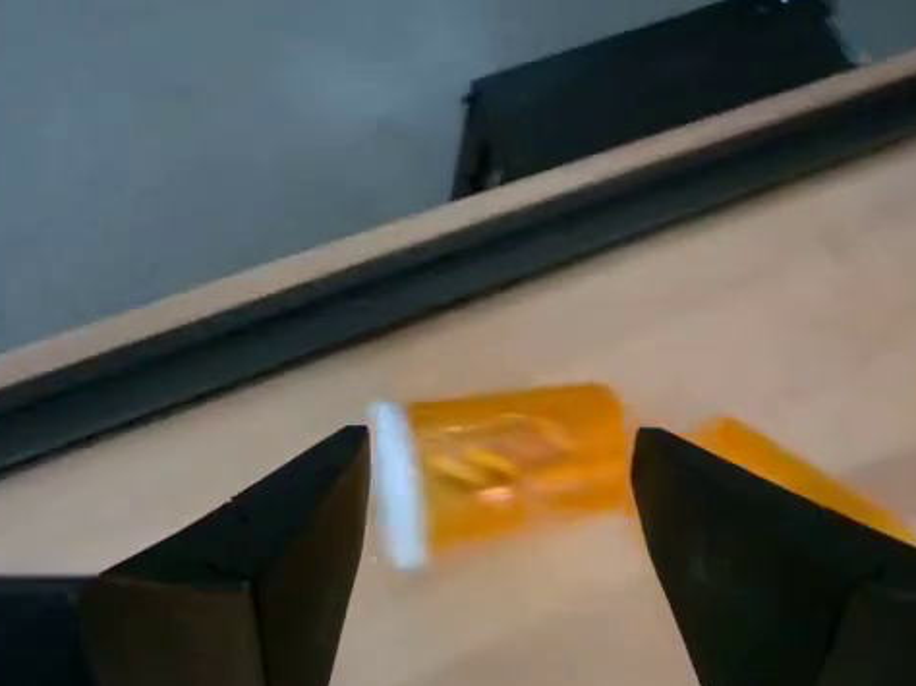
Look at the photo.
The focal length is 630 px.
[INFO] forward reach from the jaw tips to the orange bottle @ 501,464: 0.041 m
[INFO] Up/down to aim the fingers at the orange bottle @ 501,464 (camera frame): Down
